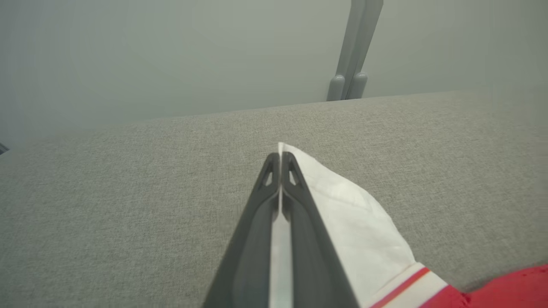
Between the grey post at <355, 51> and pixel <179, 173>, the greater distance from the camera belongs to the grey post at <355, 51>.
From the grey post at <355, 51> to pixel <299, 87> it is 16.2 cm.
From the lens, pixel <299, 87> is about 56.6 cm away.
